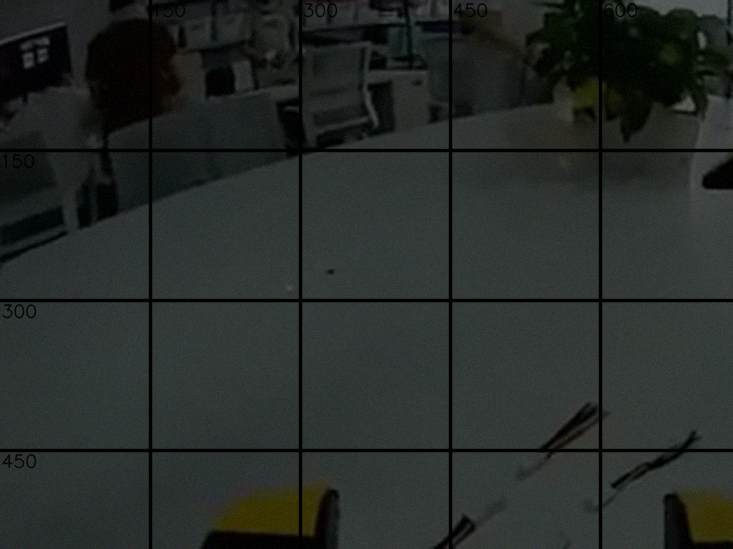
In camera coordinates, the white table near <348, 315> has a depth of 48 centimetres.
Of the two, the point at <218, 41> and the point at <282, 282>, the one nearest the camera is the point at <282, 282>.
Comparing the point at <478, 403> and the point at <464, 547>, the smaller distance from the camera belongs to the point at <464, 547>.
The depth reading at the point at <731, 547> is 6 centimetres.
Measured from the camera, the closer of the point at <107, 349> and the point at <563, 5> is the point at <107, 349>.
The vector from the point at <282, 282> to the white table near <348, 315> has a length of 12 centimetres.
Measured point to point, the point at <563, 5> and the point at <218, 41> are 555 centimetres apart.
